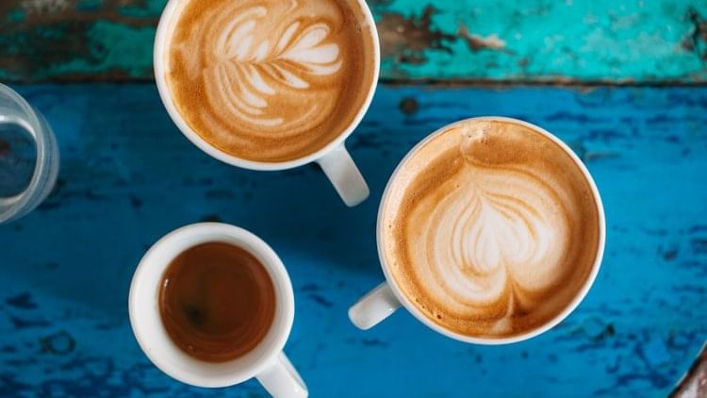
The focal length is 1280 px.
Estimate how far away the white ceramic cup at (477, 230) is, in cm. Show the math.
Edges: (375, 230), (605, 230)
Real span ≈ 10.0 cm
Span in the image = 605 - 375 = 230 px
Distance = focal length × real span / span in the image = 1280 × 10.0 / 230 = 55.7 cm
